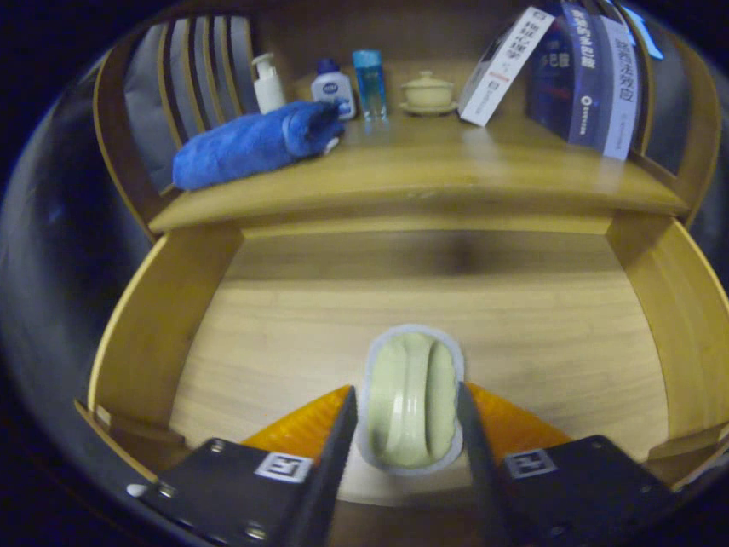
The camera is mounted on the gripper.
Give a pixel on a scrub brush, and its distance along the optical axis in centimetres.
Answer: (410, 367), 17.2 centimeters
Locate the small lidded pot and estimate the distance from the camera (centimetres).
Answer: (427, 94), 30.0 centimeters
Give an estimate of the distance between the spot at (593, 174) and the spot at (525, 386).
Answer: 22.1 centimeters
